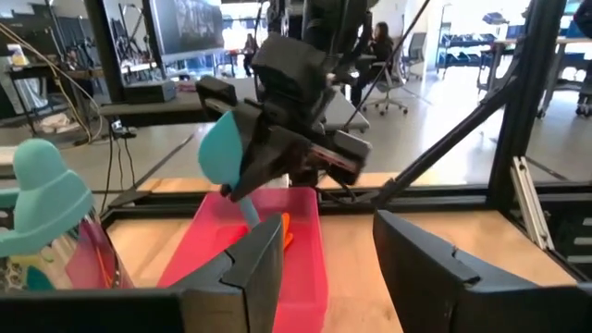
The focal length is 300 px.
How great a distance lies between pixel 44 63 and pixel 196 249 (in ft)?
14.56

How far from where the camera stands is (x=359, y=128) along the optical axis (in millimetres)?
872

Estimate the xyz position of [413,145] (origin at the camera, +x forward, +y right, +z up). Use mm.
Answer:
(3101, 1198, 249)

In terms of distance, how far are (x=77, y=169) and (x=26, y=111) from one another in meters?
1.75

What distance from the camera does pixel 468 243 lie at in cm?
46.7

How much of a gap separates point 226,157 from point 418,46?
5593 millimetres

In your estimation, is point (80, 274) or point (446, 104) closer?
point (80, 274)

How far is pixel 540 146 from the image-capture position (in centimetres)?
301.3

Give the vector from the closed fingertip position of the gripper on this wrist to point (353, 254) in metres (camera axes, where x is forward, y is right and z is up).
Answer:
(0.345, 0.074, -0.110)

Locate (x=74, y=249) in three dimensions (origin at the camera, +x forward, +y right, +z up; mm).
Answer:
(245, -185, -66)

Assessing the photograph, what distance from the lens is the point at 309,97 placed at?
26.0cm

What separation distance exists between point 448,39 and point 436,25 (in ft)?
1.01

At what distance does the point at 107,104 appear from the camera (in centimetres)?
88.9

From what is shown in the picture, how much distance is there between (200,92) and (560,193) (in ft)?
2.17

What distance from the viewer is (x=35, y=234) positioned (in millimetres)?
208

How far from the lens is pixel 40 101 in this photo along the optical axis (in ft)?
12.85

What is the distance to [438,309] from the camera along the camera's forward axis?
66 mm

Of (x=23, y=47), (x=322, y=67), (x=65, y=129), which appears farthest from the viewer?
(x=65, y=129)

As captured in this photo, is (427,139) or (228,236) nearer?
(228,236)

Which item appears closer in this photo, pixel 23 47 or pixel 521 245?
pixel 521 245

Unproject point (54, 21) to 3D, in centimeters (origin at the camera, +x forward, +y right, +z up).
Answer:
(356.8, -293.8, 178.0)

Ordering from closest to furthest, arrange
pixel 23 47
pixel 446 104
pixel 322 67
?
pixel 322 67 < pixel 23 47 < pixel 446 104

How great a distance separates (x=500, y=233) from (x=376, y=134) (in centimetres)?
307.3

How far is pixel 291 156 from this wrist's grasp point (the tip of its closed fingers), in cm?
16.8

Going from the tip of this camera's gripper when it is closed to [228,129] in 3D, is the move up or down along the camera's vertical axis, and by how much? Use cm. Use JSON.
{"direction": "up", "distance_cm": 5.1}

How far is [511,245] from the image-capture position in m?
0.46

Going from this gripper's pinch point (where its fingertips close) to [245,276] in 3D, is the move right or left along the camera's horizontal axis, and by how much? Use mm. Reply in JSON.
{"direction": "left", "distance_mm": 21}
